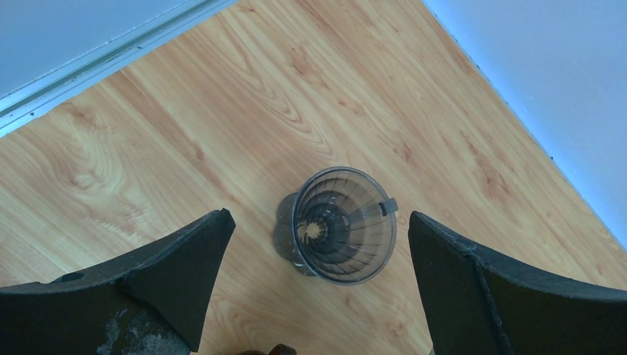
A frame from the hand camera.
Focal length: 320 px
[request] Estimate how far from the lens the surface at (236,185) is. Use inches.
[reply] About 13.2 inches
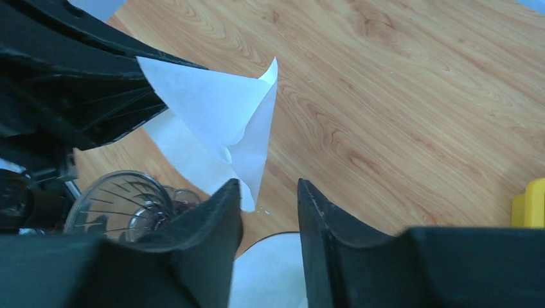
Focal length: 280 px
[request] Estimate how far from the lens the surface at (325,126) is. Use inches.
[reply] About 16.8 inches
